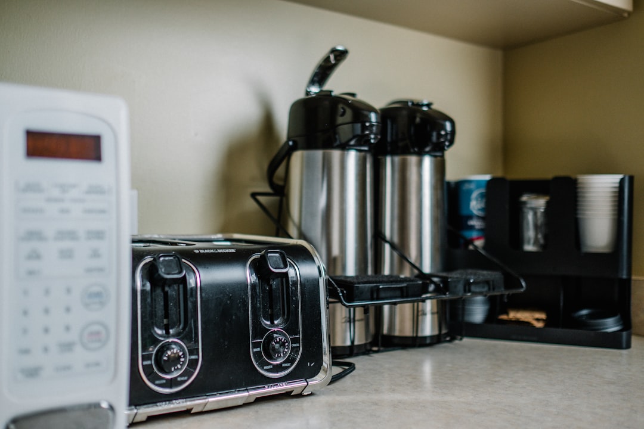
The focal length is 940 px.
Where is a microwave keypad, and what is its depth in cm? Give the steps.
Pixel: (62, 279)
Opposite edges: (59, 375), (64, 183)
Span in the image = √((64 − 59)² + (375 − 183)²) = 192 px
True span ≈ 19.0 cm
Depth = focal length × true span / span in the image = 940 × 19.0 / 192 = 93.0 cm
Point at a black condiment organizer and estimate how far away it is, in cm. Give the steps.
Pixel: (551, 266)
Opposite edges: (448, 183), (629, 338)
Span in the image = √((629 − 448)² + (338 − 183)²) = 238 px
True span ≈ 40.7 cm
Depth = focal length × true span / span in the image = 940 × 40.7 / 238 = 160.7 cm
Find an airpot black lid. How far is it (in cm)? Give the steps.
Pixel: (333, 122)
Opposite edges: (288, 120), (380, 124)
Span in the image = √((380 − 288)² + (124 − 120)²) = 92 px
True span ≈ 13.9 cm
Depth = focal length × true span / span in the image = 940 × 13.9 / 92 = 142.0 cm
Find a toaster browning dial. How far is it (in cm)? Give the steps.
Pixel: (170, 358)
Opposite edges: (161, 375), (179, 342)
Span in the image = √((179 − 161)² + (375 − 342)²) = 38 px
True span ≈ 4.5 cm
Depth = focal length × true span / span in the image = 940 × 4.5 / 38 = 111.3 cm
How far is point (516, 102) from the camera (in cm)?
191.6
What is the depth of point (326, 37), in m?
1.658
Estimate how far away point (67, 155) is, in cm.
92.6
